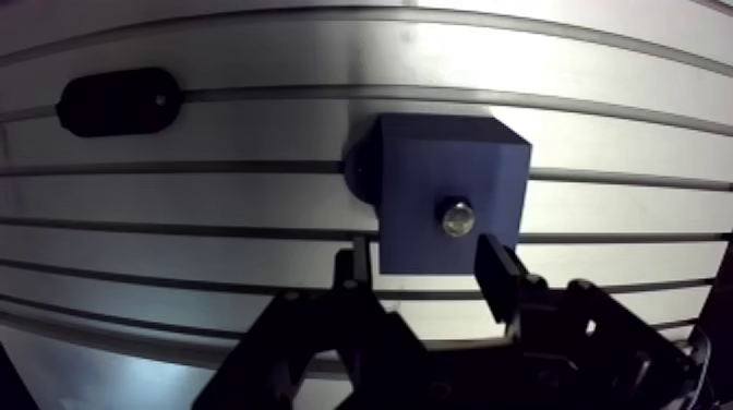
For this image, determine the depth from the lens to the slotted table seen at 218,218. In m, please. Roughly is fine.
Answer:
Roughly 0.29 meters
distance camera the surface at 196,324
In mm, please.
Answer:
Roughly 335 millimeters
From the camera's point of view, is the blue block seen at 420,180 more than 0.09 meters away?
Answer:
Yep
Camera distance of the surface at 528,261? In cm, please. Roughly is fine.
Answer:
Roughly 30 centimeters
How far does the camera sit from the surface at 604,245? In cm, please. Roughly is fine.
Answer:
Roughly 29 centimeters
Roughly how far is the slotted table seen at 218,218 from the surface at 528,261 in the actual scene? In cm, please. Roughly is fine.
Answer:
Roughly 23 centimeters
